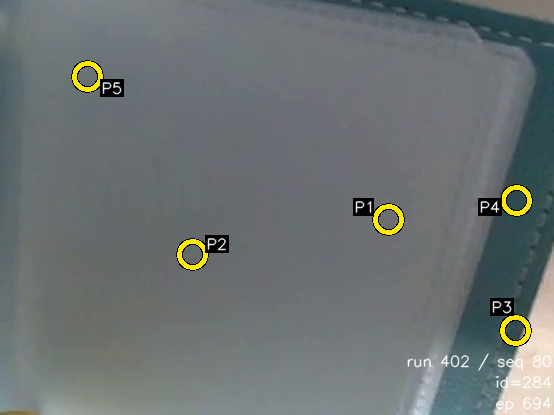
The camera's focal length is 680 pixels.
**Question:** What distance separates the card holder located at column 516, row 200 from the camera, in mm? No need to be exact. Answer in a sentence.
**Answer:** I'd say 100 millimeters.

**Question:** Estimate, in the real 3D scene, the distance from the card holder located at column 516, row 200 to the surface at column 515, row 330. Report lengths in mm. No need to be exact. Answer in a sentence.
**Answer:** I'd say 23 millimeters.

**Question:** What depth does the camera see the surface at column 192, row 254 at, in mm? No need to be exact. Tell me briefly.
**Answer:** 93 millimeters from the camera.

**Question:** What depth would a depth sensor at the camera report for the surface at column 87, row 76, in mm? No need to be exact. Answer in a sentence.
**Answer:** I'd estimate 84 millimeters.

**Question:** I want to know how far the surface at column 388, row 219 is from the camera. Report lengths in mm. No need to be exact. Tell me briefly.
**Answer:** Close to 95 millimeters.

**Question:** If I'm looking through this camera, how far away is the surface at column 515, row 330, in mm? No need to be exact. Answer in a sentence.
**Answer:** The surface at column 515, row 330 sits about 109 millimeters away.

